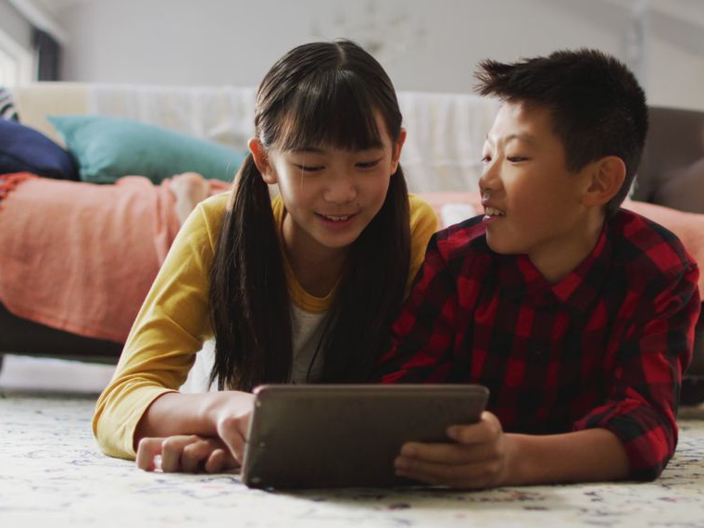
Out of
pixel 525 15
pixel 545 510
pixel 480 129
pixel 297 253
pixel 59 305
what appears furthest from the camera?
pixel 525 15

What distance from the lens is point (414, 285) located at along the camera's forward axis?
1046 millimetres

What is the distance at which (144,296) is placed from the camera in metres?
1.61

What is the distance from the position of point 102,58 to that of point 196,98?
3633 mm

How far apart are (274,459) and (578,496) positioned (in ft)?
0.87

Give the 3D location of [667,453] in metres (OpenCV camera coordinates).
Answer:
(0.32, 0.19, 0.84)

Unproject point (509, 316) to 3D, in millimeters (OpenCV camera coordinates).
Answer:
(186, 62, 995)

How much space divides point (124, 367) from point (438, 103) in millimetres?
1710

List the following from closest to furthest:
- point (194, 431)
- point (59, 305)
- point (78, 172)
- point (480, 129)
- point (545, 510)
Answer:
point (545, 510) < point (194, 431) < point (59, 305) < point (78, 172) < point (480, 129)

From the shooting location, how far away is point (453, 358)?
40.6 inches

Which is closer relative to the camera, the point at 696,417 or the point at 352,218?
the point at 352,218

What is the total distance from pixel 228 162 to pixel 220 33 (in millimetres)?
4073

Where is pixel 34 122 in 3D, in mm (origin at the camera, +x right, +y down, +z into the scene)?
(-848, -379, 2340)

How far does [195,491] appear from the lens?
73 cm

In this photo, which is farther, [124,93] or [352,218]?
[124,93]

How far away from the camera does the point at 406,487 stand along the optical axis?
30.2 inches

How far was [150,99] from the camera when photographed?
2469mm

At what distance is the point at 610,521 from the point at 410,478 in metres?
0.17

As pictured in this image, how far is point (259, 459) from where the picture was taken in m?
0.71

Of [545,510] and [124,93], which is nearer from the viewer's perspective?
[545,510]

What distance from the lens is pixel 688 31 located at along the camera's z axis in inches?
207

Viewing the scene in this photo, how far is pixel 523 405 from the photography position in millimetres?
1011

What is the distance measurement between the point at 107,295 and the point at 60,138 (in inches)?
32.9
